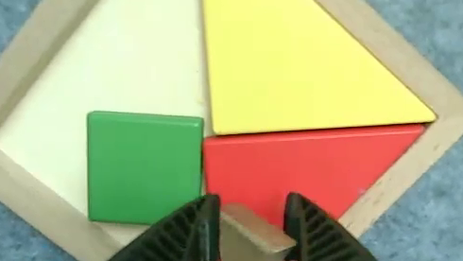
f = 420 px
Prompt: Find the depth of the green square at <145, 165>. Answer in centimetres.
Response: 13.3 cm

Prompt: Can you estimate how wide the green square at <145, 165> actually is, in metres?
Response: 0.035 m

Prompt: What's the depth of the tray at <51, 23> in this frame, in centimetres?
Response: 12.7 cm

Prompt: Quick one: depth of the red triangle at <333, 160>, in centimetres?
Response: 13.1 cm

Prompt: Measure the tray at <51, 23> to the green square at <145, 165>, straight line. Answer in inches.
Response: 2.0 in

